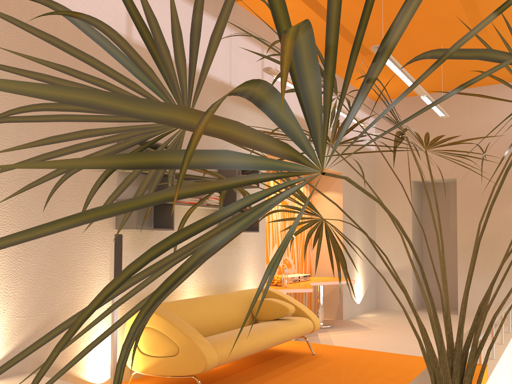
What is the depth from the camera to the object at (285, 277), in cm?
691.8
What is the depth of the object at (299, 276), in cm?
795.8
